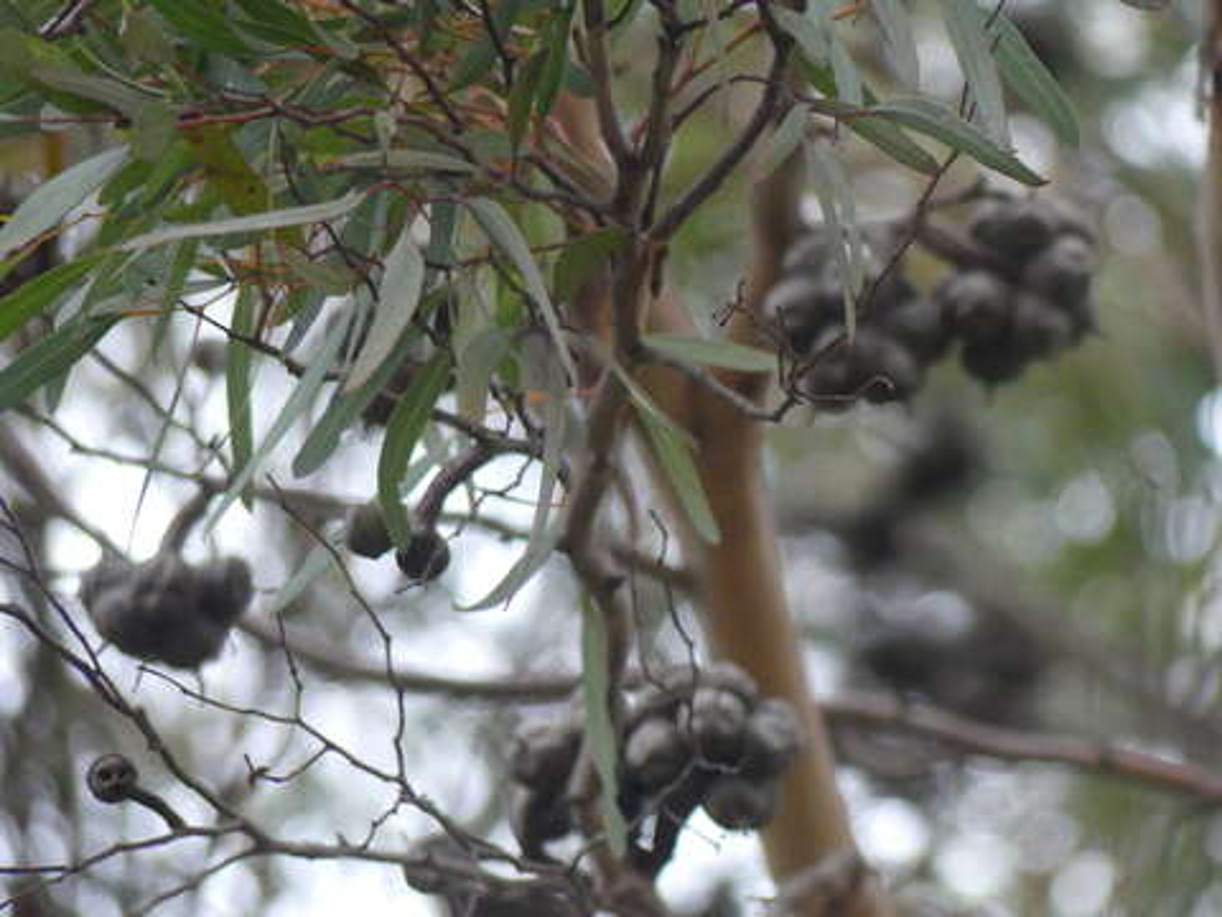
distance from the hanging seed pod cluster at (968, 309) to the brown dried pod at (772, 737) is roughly 21 cm
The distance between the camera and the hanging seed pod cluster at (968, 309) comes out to 96 cm.
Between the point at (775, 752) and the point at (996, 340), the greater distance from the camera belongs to the point at (996, 340).
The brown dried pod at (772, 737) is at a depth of 81 cm.
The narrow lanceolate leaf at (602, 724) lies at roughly 74 cm from the camera.
